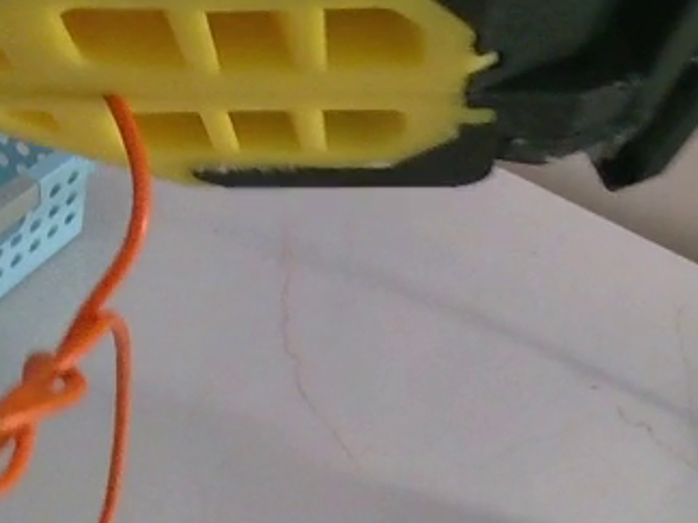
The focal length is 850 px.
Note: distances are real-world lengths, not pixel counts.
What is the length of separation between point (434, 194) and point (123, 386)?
287mm

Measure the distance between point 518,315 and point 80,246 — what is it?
27.6 centimetres

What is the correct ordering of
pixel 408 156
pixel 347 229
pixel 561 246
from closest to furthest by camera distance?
pixel 408 156 → pixel 347 229 → pixel 561 246

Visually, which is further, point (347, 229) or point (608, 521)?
point (347, 229)

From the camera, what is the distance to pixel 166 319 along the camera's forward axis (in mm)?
486

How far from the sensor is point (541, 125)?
99mm

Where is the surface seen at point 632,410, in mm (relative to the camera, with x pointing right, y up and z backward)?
(177, -93, -515)

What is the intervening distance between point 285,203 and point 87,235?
0.132 metres

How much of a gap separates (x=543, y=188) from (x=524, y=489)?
0.944 ft

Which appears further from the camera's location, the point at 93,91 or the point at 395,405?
the point at 395,405

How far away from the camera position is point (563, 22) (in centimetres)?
8.5

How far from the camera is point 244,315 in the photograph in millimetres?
500

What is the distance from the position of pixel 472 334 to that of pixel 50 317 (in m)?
0.248

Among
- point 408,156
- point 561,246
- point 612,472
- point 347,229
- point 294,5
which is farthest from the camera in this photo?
point 561,246

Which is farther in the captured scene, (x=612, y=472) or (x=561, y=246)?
(x=561, y=246)

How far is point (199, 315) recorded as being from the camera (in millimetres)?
493

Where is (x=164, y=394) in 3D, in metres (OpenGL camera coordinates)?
(-0.096, -0.070, -0.448)

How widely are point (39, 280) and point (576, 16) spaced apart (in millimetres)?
446

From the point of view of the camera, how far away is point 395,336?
0.516 meters

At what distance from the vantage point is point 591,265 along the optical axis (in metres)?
0.611

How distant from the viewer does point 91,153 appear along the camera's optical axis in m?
0.101

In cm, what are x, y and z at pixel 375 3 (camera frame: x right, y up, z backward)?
(0.2, 2.3, -7.6)

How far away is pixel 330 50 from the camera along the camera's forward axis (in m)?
0.085
